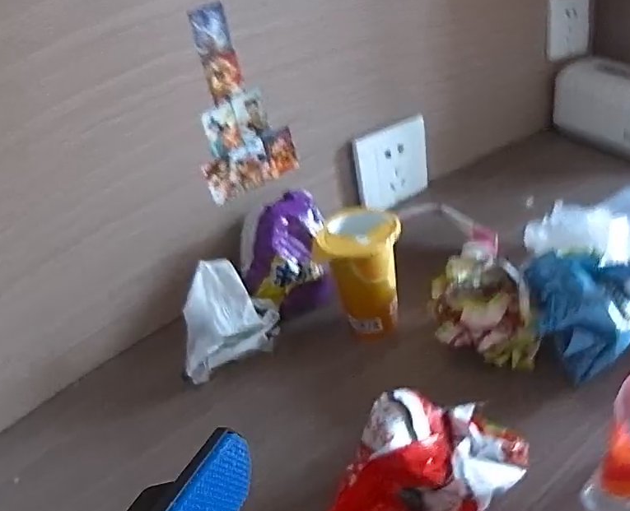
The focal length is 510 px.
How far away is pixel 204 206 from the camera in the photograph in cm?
42.5

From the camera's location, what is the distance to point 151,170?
0.387 metres

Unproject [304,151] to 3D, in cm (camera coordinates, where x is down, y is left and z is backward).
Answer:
(-9.3, 1.2, -45.3)

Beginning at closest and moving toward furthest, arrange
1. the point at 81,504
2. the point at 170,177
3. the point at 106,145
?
1. the point at 81,504
2. the point at 106,145
3. the point at 170,177

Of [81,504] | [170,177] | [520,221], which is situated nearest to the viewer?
[81,504]

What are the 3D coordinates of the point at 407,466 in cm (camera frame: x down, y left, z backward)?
(9.9, -4.0, -21.9)

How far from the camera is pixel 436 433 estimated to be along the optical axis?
239mm

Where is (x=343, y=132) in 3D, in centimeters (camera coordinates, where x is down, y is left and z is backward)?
(-11.4, -2.4, -46.6)

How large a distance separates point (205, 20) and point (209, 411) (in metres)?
0.288

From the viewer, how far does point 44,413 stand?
15.47 inches

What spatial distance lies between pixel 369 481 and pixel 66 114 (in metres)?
0.316

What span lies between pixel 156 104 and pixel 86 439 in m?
0.260

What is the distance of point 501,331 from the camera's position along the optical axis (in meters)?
0.313

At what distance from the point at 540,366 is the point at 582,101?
391mm

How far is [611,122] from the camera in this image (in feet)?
1.688

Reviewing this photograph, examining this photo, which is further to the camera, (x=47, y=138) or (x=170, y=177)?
(x=170, y=177)

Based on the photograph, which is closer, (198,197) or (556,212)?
(556,212)

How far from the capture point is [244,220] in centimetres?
45.0

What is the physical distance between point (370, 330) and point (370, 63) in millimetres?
245

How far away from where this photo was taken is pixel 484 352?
0.322 meters

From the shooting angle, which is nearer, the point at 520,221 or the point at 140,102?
the point at 140,102

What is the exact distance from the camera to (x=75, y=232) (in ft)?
1.217

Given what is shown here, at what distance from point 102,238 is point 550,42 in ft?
1.778
